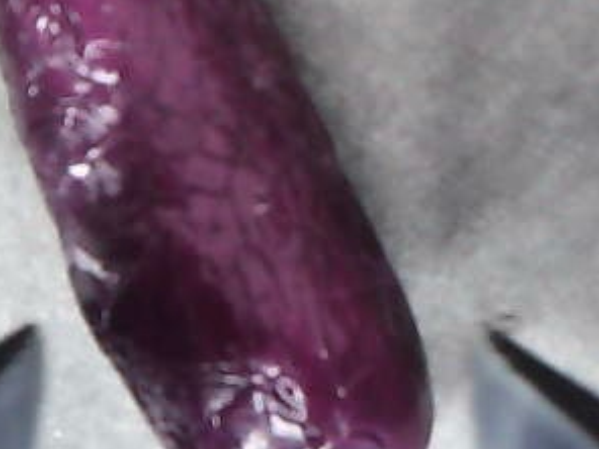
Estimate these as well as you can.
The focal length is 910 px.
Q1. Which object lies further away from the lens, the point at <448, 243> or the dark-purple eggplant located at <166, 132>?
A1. The point at <448, 243>.

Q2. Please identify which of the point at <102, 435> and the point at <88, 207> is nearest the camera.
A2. The point at <88, 207>.

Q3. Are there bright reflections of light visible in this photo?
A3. Yes, bright reflections of light are visible.

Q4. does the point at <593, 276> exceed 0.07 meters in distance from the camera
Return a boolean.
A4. True

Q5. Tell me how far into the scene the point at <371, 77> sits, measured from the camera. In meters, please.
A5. 0.146 meters.

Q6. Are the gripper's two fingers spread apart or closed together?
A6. Spread apart.

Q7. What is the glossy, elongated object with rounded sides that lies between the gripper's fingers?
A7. It appears to be an eggplant.

